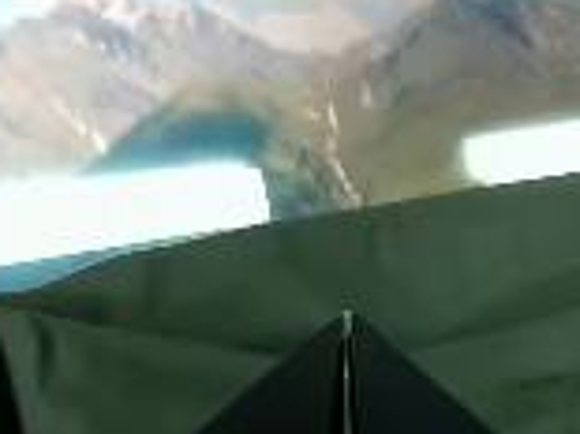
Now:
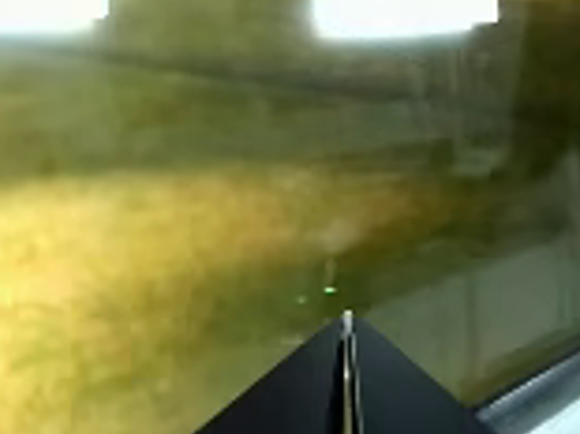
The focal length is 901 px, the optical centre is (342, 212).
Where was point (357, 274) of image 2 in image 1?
out of view
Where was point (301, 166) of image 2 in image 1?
out of view
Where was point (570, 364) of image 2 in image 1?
out of view
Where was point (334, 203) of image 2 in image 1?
out of view
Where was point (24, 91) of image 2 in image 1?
out of view
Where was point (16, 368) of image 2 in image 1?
out of view
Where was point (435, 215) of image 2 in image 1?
out of view
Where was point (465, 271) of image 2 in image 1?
out of view
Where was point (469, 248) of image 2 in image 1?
out of view
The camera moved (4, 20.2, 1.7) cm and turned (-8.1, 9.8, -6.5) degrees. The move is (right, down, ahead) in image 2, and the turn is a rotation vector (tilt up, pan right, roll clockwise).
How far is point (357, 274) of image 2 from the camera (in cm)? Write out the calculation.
Same point in image 1: out of view, so can't triangulate
Depth ≈ 55.0 cm
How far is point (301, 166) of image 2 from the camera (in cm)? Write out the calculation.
Same point in image 1: out of view, so can't triangulate
Depth ≈ 51.6 cm
